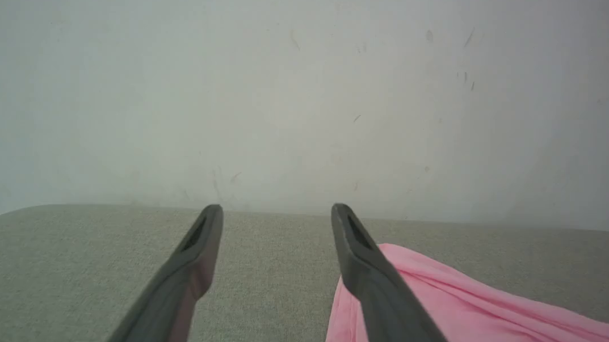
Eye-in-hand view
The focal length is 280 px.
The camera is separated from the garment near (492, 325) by 230 mm.
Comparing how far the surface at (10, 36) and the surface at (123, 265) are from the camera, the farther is the surface at (10, 36).
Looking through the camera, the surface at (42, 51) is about 374 mm away.
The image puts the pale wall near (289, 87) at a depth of 434 mm.
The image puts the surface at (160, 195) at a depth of 505 mm.
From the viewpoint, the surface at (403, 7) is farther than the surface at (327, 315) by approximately 157 mm.
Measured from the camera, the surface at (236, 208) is 530 mm away.
